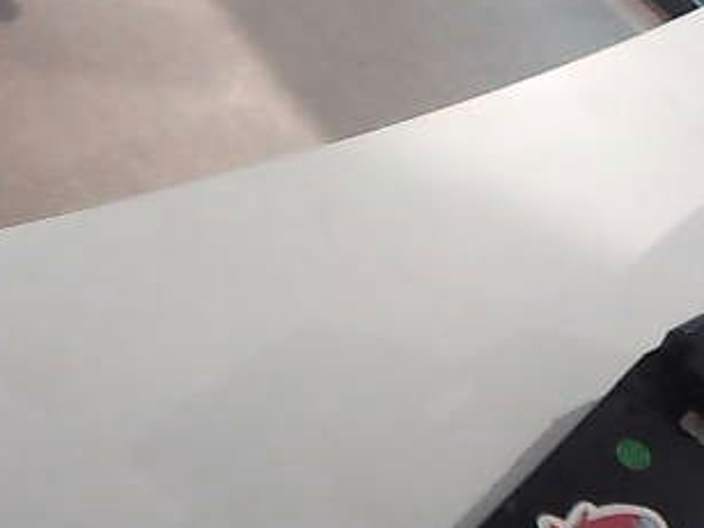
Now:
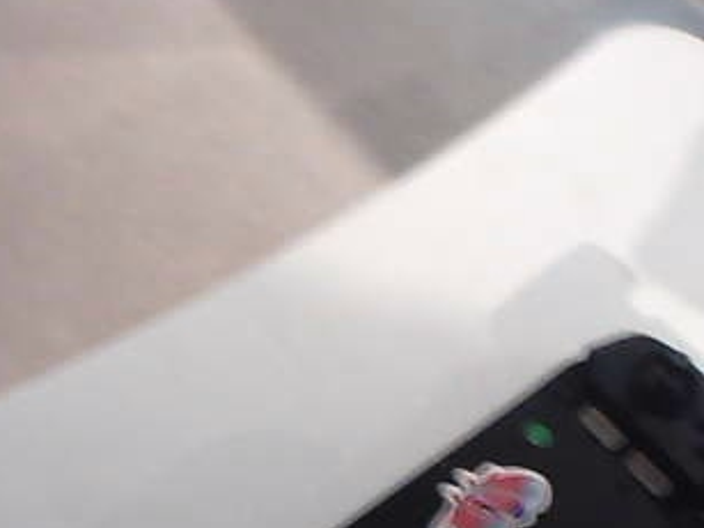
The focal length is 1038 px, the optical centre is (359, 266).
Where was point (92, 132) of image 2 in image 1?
[106, 158]
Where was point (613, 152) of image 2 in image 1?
out of view
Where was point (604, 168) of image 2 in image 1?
out of view
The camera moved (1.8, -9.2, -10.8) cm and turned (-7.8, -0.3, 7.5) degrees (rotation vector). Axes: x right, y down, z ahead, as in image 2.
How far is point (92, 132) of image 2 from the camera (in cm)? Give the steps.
Same point in image 1: (106, 158)
Lens distortion: small
With the camera's turn undone = (106, 158) rotated by (7.8, 0.3, -7.5) degrees = (85, 48)
Disparity in y = 48 − 132 = -84 px
Pixels from centre = 48 − 266 = -218 px
Depth = (focal length × move down − pixels from centre × move ahead) / disparity = (1038 × (-9.2) − (-218) × (-10.8)) / (-84) = (-9549.6 − 2354.4) / (-84) = -11904 / (-84) = 141.7 cm
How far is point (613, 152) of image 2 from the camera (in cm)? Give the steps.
Same point in image 1: out of view, so can't triangulate
Estimated depth ≈ 56.0 cm
